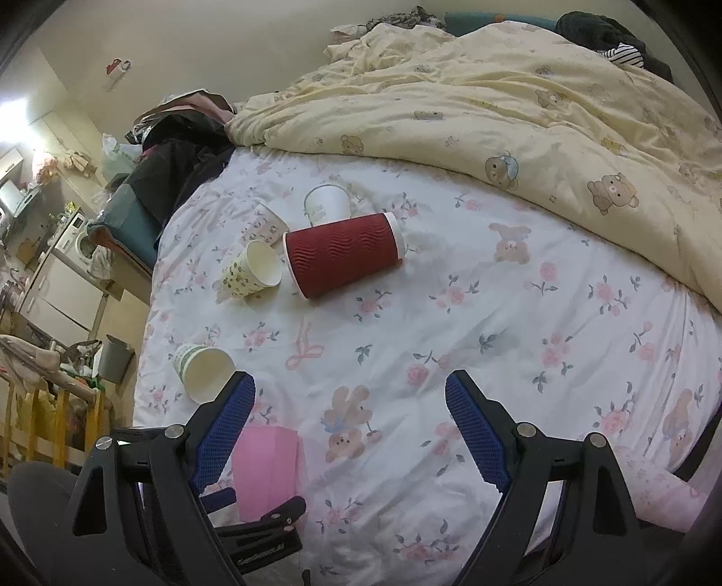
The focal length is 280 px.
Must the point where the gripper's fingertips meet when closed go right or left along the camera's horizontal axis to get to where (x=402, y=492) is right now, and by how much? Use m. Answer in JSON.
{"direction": "right", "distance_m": 0.042}

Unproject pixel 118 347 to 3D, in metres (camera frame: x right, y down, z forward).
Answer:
(-1.329, 0.276, 1.174)

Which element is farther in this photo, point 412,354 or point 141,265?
point 141,265

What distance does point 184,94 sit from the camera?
33.98 inches

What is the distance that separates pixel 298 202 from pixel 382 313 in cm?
29.7

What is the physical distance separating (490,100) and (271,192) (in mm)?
476

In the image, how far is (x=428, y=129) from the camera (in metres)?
0.351

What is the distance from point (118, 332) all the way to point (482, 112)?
228.7 cm

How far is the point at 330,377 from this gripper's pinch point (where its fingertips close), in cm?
16.0

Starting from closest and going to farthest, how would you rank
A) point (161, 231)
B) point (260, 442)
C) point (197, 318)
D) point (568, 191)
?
point (260, 442)
point (568, 191)
point (197, 318)
point (161, 231)

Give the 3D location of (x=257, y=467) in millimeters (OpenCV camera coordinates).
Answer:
(-80, 146, 200)

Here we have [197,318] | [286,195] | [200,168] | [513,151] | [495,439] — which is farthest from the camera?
[200,168]

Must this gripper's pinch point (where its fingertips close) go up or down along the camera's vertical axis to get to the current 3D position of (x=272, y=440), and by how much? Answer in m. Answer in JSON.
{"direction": "down", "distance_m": 0.087}

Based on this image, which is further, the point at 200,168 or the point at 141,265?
the point at 200,168

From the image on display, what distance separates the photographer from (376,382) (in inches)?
10.24

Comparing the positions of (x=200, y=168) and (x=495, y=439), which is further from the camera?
(x=200, y=168)

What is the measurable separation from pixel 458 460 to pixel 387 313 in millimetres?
168

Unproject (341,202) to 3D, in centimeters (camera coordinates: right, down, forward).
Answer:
(-1.1, -13.6, 37.0)

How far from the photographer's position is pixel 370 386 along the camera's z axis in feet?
0.849

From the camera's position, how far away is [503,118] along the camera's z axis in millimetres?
330

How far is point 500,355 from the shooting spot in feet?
0.734

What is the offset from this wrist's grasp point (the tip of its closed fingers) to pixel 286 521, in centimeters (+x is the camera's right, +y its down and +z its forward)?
(-4.8, 12.7, 2.3)

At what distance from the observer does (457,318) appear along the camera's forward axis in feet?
0.859

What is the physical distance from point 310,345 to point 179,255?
0.422m

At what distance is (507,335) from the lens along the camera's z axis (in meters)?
0.229

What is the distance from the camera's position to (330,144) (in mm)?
489

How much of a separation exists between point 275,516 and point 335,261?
251mm
